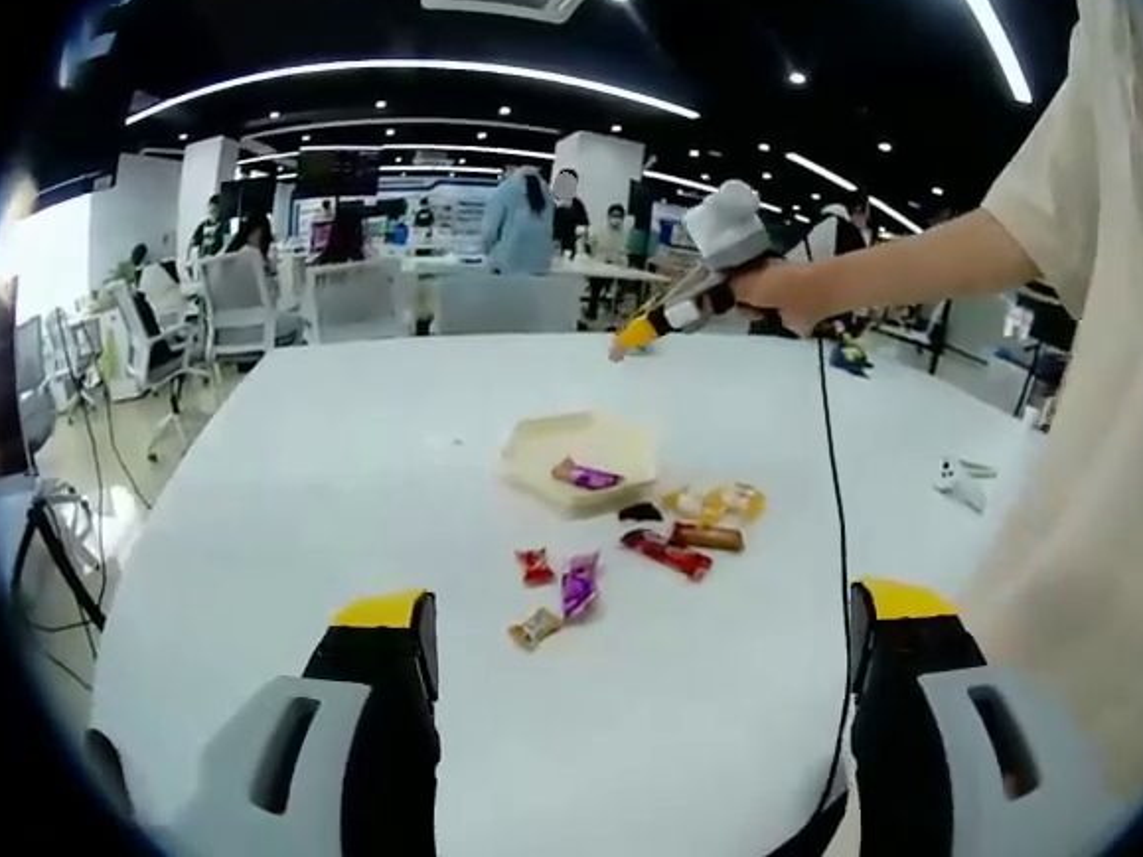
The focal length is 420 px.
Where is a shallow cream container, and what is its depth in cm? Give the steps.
Location: (581, 443)
Endpoints: (504, 476), (653, 453)
Size in pixels = √((653 - 504)² + (476 - 453)²) = 151 px
Real size ≈ 20.3 cm
Distance from the camera = focal length × real size / size in pixels = 420 × 20.3 / 151 = 56.5 cm
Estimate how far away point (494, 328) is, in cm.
122.5
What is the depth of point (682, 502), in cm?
49.5
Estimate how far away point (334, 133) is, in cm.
398.1
